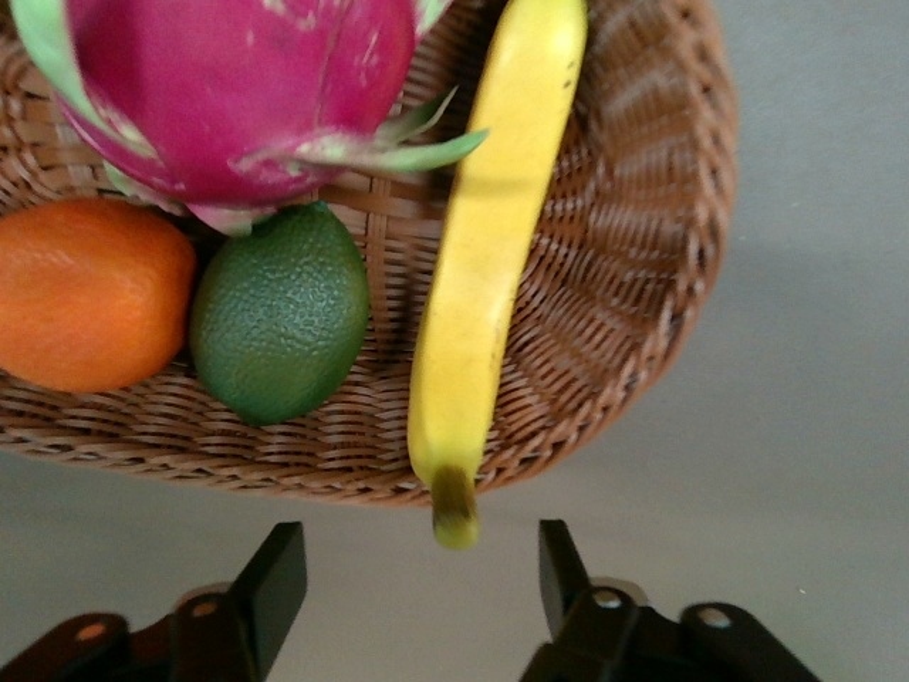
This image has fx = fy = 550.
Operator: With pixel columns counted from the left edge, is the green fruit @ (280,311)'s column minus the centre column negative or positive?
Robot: negative
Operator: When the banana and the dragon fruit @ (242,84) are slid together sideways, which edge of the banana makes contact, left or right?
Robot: left
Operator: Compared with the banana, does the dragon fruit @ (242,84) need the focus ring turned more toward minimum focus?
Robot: yes
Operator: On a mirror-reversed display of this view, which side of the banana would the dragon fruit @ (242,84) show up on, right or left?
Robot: right
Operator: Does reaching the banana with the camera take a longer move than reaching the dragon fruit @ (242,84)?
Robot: yes
